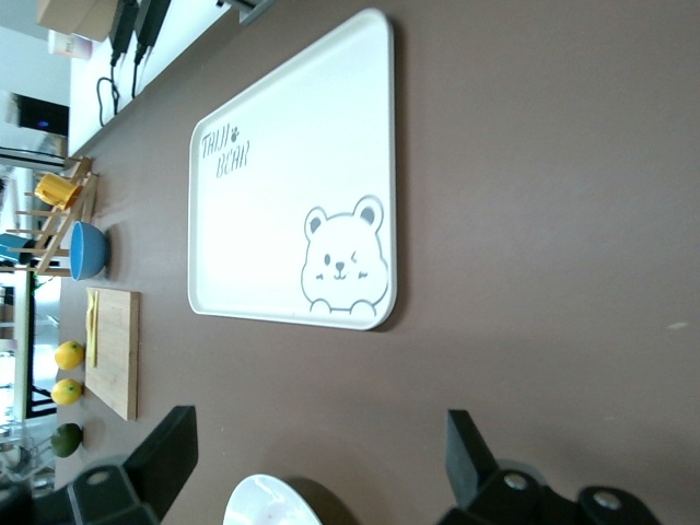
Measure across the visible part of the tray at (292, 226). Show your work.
Physical size ≈ 27.2 cm
Edge pixels: (292, 58), (292, 322)
Size in the image = 322 − 58 = 264 px
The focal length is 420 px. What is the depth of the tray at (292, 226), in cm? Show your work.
Depth = focal length × physical size ÷ size in the image = 420 × 27.2 ÷ 264 = 43.3 cm
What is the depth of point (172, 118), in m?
0.68
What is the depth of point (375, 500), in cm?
33.9
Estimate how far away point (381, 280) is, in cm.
33.9
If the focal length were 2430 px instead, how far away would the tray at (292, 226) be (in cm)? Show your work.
Depth = focal length × physical size ÷ size in the image = 2430 × 27.2 ÷ 264 = 250.4 cm
